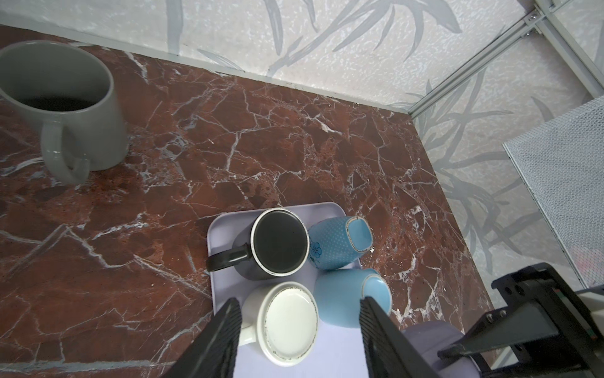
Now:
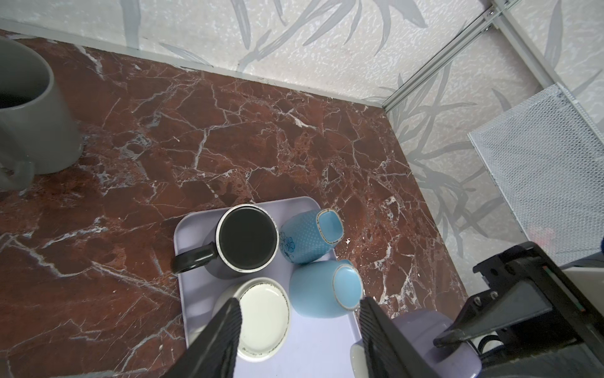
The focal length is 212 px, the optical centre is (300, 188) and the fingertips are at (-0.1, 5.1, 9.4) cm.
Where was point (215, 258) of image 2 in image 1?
[248, 260]
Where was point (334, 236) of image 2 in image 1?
[363, 244]
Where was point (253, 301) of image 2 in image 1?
[283, 305]
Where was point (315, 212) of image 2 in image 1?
[344, 218]
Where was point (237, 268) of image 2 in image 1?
[269, 271]
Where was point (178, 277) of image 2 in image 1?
[210, 275]
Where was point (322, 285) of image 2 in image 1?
[350, 294]
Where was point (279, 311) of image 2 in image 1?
[308, 317]
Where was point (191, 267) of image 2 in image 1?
[223, 267]
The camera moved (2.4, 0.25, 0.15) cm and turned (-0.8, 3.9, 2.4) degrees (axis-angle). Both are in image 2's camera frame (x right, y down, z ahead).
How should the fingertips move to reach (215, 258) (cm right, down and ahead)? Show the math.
Same point in image 1: (248, 260)
Lens distortion: small
With the camera's turn undone = (248, 260) rotated by (0.8, -3.9, -2.4) degrees = (236, 260)
Parallax in x = 236 − 215 = 21 px
Pixels from centre = 236 − 300 = -64 px
Depth = (focal length × move right − pixels from centre × move ahead) ÷ parallax = (212 × 2.4 − (-64) × 0.15) ÷ 21 = (508.8 − (-9.6)) ÷ 21 = 518.4 ÷ 21 = 24.7 cm
Right of the camera ≈ -9.9 cm
Down from the camera ≈ 7.7 cm
From the fingertips = (right, down, depth) − fingertips = (-9.9, 7.7, 24.7) − (-0.1, 5.1, 9.4) = (-9.8, 2.6, 15.3) cm
Between the fingers? no
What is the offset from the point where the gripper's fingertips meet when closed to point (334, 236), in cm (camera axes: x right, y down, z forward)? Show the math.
Same point in image 1: (363, 244)
Lens distortion: small
With the camera's turn undone = (363, 244) rotated by (0.8, -3.9, -2.4) degrees = (350, 238)
Parallax in x = 350 − 334 = 16 px
Pixels from centre = 350 − 300 = 50 px
Depth = (focal length × move right − pixels from centre × move ahead) ÷ parallax = (212 × 2.4 − 50 × 0.15) ÷ 16 = (508.8 − 7.5) ÷ 16 = 501.3 ÷ 16 = 31.3 cm
Right of the camera ≈ 5.0 cm
Down from the camera ≈ 6.6 cm
From the fingertips = (right, down, depth) − fingertips = (5.0, 6.6, 31.3) − (-0.1, 5.1, 9.4) = (5.1, 1.5, 21.9) cm
Between the fingers? no
